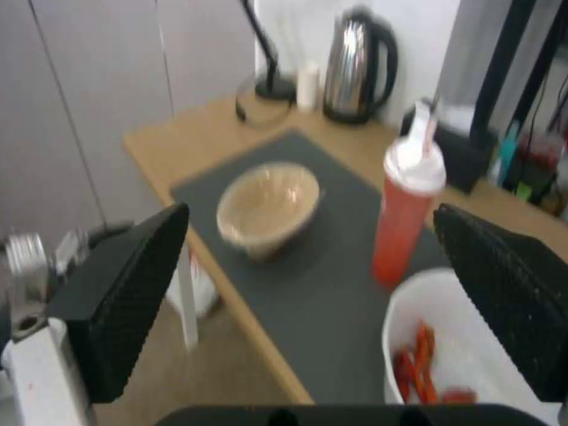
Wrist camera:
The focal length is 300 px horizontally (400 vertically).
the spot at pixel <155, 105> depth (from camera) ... 129.2 cm
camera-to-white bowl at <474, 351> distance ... 43.7 cm
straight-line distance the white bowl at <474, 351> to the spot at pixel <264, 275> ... 34.4 cm
